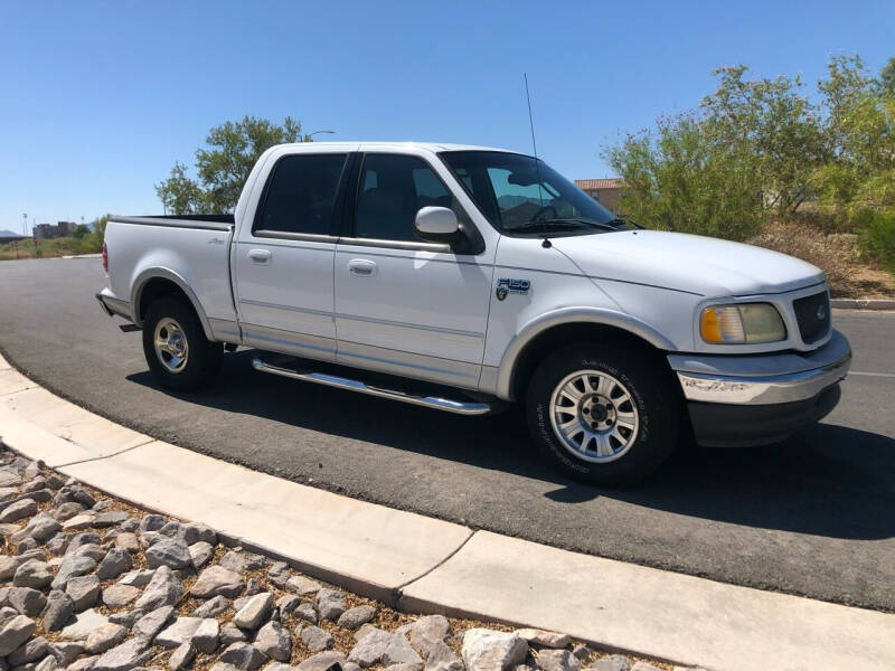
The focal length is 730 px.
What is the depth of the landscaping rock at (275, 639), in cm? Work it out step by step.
Edges: (274, 620), (274, 660)
True size ≈ 15.1 cm
Size in pixels = 660 − 620 = 40 px
Depth = focal length × true size / size in pixels = 730 × 15.1 / 40 = 275.6 cm
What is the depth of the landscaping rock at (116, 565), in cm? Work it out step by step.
Edges: (96, 574), (129, 553)
True size ≈ 18.1 cm
Size in pixels = √((129 − 96)² + (574 − 553)²) = 39 px
Depth = focal length × true size / size in pixels = 730 × 18.1 / 39 = 338.8 cm
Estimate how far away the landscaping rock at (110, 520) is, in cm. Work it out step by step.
Edges: (93, 521), (128, 517)
True size ≈ 18.2 cm
Size in pixels = √((128 − 93)² + (521 − 517)²) = 35 px
Depth = focal length × true size / size in pixels = 730 × 18.2 / 35 = 379.6 cm
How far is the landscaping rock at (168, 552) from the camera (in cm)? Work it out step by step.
Edges: (144, 553), (191, 557)
True size ≈ 21.6 cm
Size in pixels = √((191 − 144)² + (557 − 553)²) = 47 px
Depth = focal length × true size / size in pixels = 730 × 21.6 / 47 = 335.5 cm
